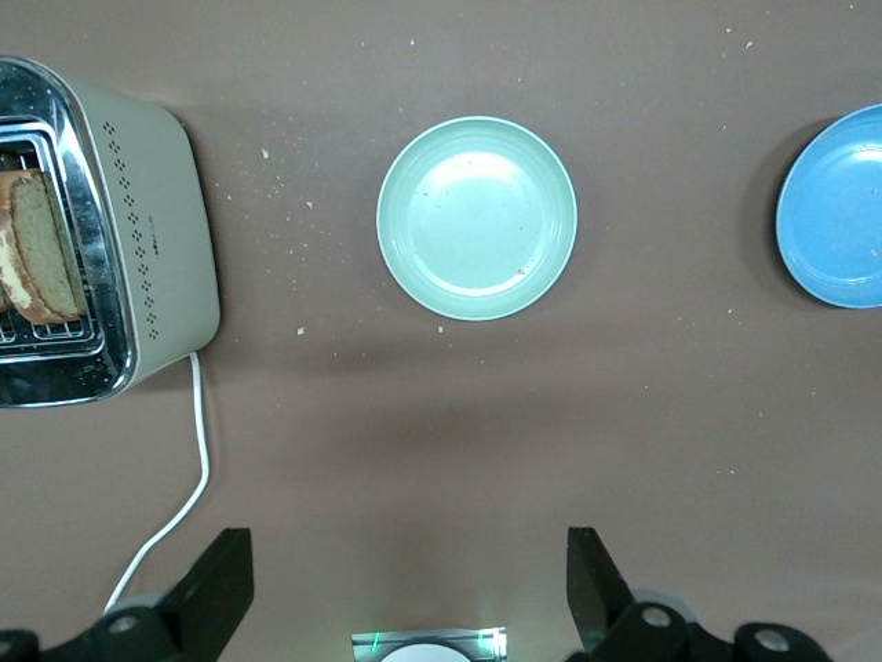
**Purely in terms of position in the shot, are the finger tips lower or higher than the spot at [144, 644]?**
Higher.

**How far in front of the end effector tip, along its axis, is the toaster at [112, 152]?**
Approx. 246 millimeters.

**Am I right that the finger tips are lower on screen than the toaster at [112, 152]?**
Yes.

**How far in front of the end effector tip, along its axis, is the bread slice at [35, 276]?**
Approx. 195 millimeters.

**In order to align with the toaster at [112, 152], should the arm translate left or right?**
Left.

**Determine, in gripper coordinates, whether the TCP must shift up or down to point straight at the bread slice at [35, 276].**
Up.

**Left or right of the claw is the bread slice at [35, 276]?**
Left.

